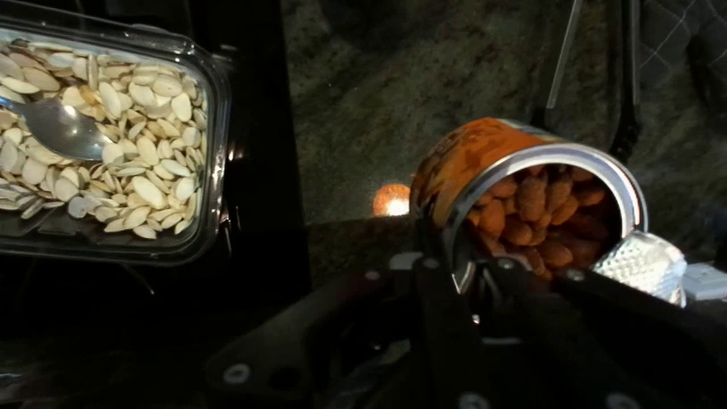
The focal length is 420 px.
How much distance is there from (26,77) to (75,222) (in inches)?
3.59

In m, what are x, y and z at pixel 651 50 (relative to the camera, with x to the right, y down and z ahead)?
(0.269, -0.148, 0.395)

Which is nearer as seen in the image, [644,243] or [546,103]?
[644,243]

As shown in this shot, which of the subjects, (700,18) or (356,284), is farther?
(700,18)

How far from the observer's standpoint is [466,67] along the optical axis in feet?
1.246

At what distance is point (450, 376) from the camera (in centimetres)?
7.4

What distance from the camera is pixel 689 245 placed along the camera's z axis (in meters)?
0.487

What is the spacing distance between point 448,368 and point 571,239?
124 millimetres

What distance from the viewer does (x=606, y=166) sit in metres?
0.157

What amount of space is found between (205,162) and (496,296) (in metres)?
0.215

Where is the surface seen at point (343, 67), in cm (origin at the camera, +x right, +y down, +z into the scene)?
(-2.0, -12.1, 36.4)

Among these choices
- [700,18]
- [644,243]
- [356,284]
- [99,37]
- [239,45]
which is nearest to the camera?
[356,284]

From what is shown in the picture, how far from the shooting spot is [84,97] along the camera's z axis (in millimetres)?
260

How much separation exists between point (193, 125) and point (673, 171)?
1.570 ft

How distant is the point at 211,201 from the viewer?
27.2 cm

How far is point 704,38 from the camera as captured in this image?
39.6 centimetres

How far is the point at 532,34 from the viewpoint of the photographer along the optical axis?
14.94 inches

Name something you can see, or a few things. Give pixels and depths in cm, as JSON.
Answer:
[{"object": "peeled foil lid", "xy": [642, 264], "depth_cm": 15.6}]
